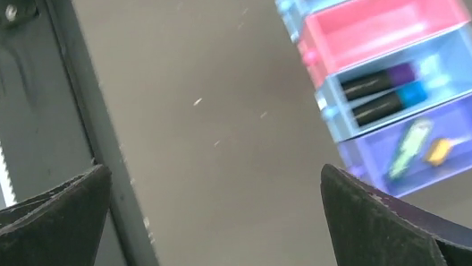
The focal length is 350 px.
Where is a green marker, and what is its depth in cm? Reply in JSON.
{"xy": [417, 133], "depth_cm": 43.1}
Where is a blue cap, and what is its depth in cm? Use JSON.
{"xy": [412, 94], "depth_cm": 43.8}
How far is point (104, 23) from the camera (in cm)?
50.1
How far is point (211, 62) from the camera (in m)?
0.482
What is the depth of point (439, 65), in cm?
45.5
